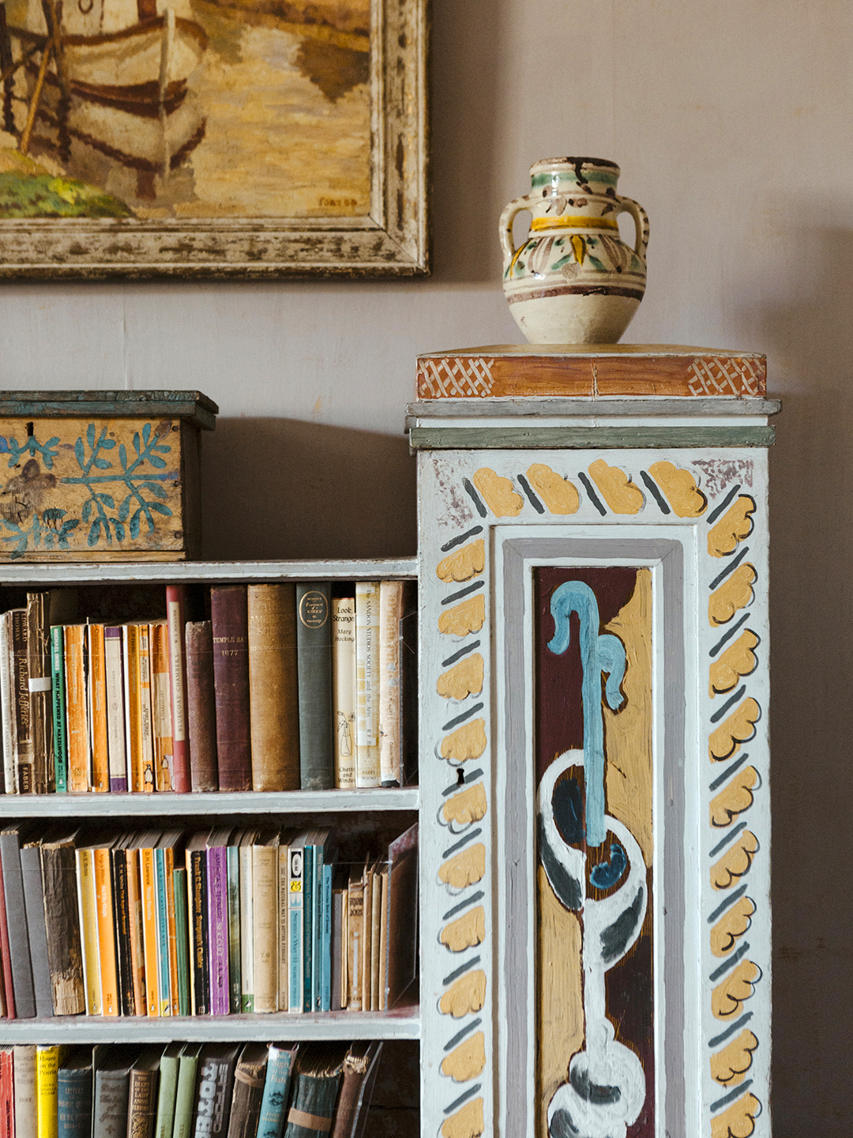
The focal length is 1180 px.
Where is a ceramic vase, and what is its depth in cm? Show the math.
Position in the image: (573, 254)
Edge pixels: (573, 158), (573, 343)
Span in pixels = 343 - 158 = 185 px
True span ≈ 19.6 cm
Depth = focal length * true span / span in pixels = 1180 * 19.6 / 185 = 125.0 cm
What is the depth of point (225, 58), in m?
1.479
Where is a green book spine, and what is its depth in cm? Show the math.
Position in the image: (314, 684)
Edge pixels: (314, 582), (317, 789)
Span in pixels = sqrt((317 - 314)^2 + (789 - 582)^2) = 207 px
True span ≈ 22.6 cm
Depth = focal length * true span / span in pixels = 1180 * 22.6 / 207 = 128.8 cm
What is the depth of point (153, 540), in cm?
129.7
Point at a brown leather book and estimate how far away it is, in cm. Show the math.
Position in the image: (273, 687)
Edge pixels: (271, 585), (276, 788)
Span in pixels = sqrt((276 - 271)^2 + (788 - 585)^2) = 203 px
True span ≈ 22.1 cm
Depth = focal length * true span / span in pixels = 1180 * 22.1 / 203 = 128.5 cm
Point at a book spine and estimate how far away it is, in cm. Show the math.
Position in the image: (231, 685)
Edge pixels: (229, 585), (235, 790)
Span in pixels = sqrt((235 - 229)^2 + (790 - 585)^2) = 205 px
True span ≈ 22.3 cm
Depth = focal length * true span / span in pixels = 1180 * 22.3 / 205 = 128.4 cm
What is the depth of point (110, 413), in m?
1.288
